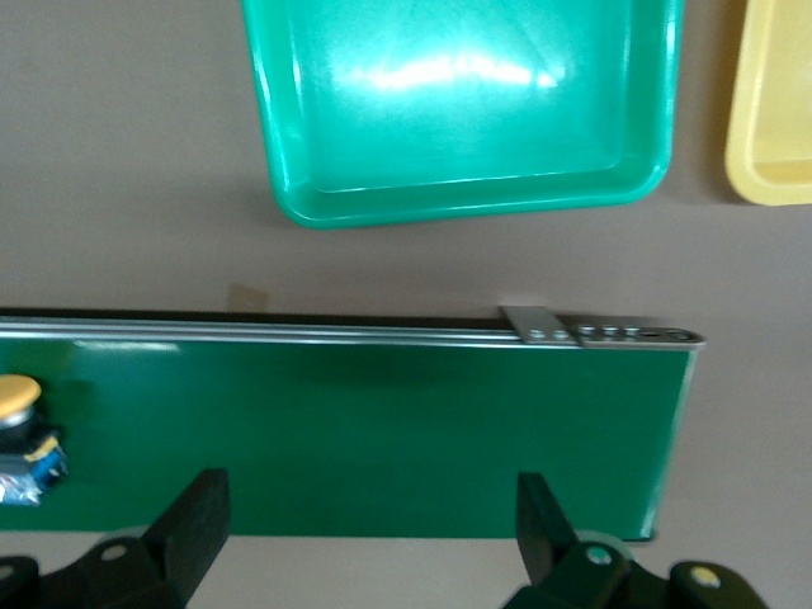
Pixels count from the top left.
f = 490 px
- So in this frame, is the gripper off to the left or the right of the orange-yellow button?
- Right
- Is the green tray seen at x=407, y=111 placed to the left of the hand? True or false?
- False
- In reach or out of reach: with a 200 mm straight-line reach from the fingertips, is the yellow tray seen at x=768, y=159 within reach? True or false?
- False
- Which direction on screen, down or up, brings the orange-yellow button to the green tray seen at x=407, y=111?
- Up
